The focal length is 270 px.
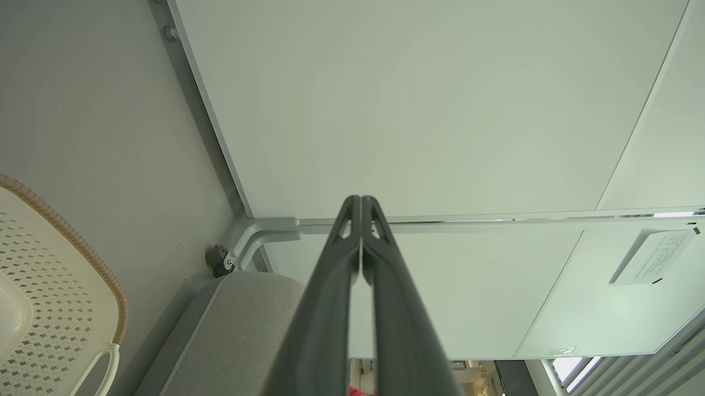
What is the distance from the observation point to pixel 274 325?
1.938ft

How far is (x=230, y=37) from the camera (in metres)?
0.634

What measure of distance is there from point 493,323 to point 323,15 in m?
1.476

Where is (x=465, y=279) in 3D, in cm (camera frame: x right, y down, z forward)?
(46.5, 38.4, 111.5)

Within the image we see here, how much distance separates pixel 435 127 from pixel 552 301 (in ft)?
3.473

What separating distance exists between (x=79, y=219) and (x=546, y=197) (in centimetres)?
117.6

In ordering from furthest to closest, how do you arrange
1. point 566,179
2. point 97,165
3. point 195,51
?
point 566,179, point 195,51, point 97,165

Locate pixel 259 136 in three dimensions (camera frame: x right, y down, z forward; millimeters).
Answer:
(-276, -152, 777)

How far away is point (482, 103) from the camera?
27.11 inches

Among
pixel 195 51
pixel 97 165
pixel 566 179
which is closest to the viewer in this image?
pixel 97 165

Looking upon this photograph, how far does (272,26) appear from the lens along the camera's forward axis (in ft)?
2.026

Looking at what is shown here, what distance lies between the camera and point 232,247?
0.867 meters

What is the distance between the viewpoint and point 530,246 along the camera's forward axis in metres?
0.995

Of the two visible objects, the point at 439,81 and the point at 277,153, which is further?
the point at 277,153

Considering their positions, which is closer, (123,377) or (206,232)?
(123,377)

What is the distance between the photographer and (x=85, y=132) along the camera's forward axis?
47.3cm

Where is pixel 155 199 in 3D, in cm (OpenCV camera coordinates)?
(-47.8, 2.7, 63.0)

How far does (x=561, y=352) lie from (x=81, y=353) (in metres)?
2.022

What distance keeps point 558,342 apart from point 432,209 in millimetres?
1248

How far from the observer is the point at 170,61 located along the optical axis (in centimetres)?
68.5

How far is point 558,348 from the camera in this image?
1.445 metres

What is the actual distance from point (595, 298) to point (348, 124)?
1.368m

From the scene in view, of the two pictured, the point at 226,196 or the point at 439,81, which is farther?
the point at 226,196
